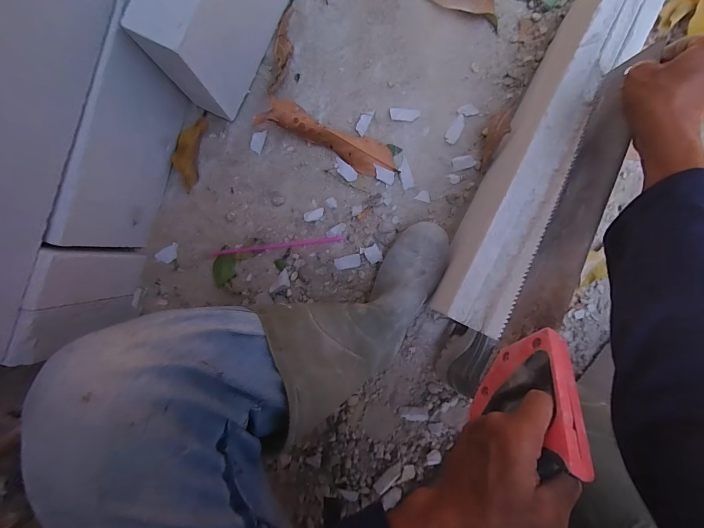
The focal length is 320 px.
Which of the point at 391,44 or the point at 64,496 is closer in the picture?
the point at 64,496

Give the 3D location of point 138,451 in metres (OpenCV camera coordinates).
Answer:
(-0.122, 0.108, 0.186)

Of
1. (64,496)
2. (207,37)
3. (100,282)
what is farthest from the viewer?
(100,282)

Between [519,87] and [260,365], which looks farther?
[519,87]

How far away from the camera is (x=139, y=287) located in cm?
56.9

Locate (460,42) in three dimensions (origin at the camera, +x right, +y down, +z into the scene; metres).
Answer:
(0.204, -0.415, 0.608)

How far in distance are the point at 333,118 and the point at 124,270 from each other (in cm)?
44.4

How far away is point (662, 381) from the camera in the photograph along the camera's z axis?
0.741ft

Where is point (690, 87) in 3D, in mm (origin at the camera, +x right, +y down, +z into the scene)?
(297, -155, 285)

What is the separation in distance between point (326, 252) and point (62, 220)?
0.370m

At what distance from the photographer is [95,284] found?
0.480m

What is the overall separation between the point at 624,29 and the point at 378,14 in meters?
0.386

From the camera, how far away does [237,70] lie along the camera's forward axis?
53.7 centimetres

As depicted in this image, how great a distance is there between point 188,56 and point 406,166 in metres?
0.364

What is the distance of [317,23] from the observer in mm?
595

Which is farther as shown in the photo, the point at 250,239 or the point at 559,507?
the point at 250,239

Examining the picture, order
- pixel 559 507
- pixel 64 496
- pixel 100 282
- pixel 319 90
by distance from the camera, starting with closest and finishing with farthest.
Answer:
pixel 64 496 < pixel 559 507 < pixel 100 282 < pixel 319 90

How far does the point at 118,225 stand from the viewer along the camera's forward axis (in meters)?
0.504

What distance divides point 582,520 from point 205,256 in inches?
26.15

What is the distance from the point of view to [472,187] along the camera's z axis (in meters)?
0.611

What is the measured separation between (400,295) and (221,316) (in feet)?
0.951

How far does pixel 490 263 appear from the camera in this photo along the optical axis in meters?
0.425

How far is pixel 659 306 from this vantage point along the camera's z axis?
246 millimetres
